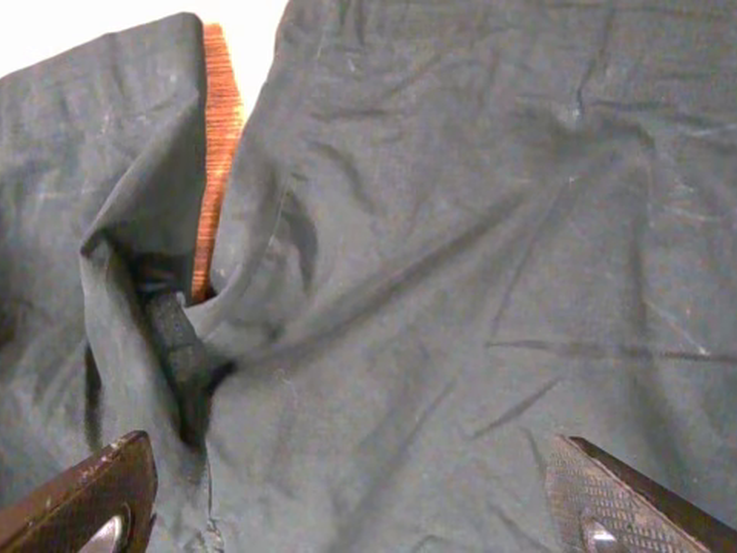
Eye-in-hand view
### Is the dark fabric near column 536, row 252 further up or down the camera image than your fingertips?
up

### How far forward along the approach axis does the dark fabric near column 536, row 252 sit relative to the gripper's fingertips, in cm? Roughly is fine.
14 centimeters

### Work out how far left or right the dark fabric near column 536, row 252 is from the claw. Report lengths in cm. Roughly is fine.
8 centimeters right

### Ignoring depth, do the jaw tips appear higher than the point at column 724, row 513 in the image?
yes

